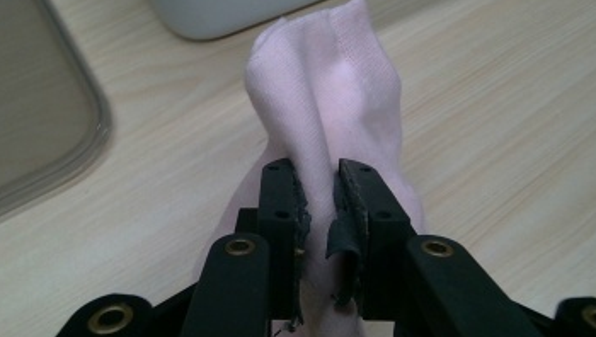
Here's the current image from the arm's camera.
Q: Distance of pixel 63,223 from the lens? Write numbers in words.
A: seventeen centimetres
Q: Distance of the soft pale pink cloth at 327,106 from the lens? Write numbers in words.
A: twelve centimetres
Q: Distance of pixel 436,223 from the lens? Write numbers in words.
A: nineteen centimetres
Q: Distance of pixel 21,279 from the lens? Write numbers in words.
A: sixteen centimetres
